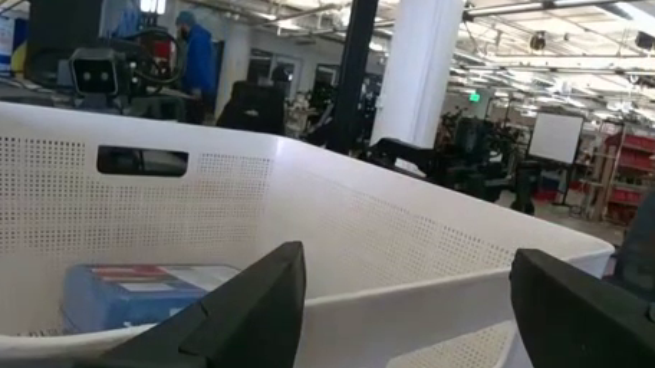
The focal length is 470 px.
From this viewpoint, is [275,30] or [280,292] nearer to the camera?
[280,292]

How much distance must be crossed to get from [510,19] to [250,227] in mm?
5334

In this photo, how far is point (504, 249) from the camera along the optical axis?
28.4 cm

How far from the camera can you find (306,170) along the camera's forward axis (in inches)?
16.90

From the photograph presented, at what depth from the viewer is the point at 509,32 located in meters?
5.03

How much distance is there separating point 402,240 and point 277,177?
162 mm

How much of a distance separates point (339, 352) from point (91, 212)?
12.22 inches

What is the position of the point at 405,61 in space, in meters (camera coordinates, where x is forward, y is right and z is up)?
(3.846, 0.658, 1.027)

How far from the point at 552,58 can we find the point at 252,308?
565.6 centimetres

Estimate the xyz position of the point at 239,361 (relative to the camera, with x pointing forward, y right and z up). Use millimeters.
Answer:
(67, -12, -25)

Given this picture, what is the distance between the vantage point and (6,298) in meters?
0.35

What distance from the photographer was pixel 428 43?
371.8cm

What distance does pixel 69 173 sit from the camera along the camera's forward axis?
1.188 ft

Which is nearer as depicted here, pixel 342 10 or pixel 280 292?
pixel 280 292

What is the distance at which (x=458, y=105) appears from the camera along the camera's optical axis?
204.25 inches

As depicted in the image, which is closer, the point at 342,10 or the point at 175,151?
the point at 175,151

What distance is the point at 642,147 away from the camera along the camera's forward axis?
4.44 meters

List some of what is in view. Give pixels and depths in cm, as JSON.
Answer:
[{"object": "white column", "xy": [427, 49], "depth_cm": 372.8}]
